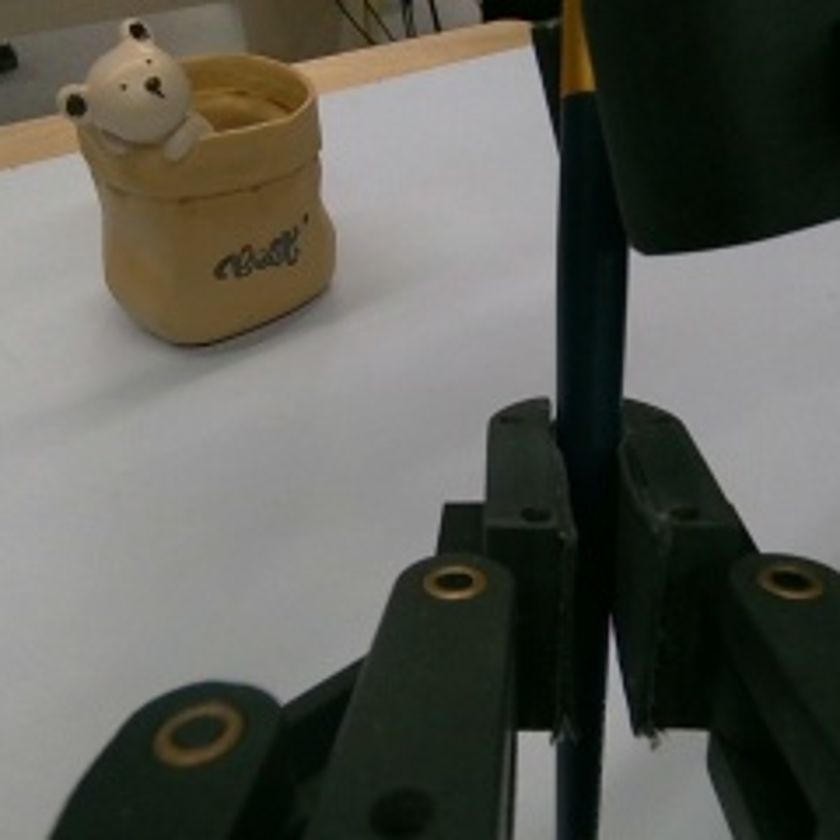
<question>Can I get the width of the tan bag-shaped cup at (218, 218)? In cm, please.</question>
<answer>7.4</answer>
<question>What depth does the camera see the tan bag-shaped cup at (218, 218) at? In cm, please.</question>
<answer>24.6</answer>
